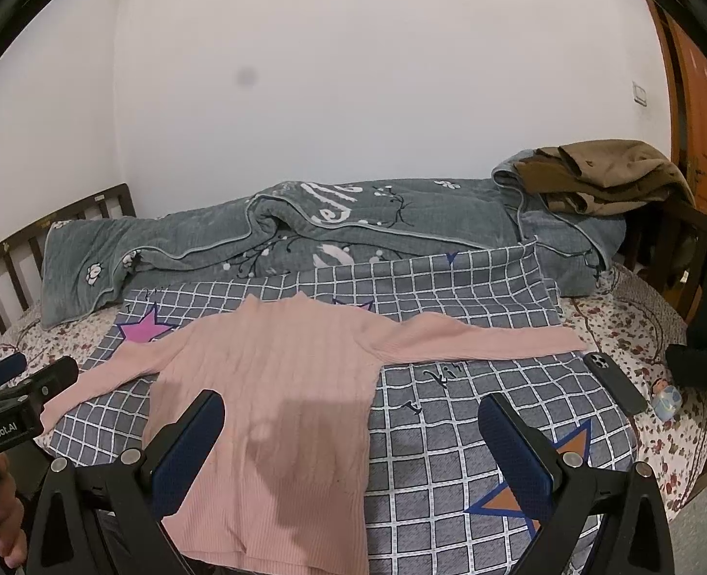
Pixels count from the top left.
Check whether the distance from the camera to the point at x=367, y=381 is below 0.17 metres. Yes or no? no
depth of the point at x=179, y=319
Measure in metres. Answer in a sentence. Measured from the camera, the point at x=179, y=319 is 0.585 metres away.
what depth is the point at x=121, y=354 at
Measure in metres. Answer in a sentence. The distance from the camera to the point at x=121, y=354 comes out to 0.443 metres.
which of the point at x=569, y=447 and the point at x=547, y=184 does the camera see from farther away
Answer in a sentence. For the point at x=569, y=447 versus the point at x=547, y=184, the deeper object is the point at x=547, y=184.
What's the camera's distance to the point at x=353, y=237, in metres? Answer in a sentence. The z-distance from the camera to the point at x=353, y=237 is 0.688 metres.
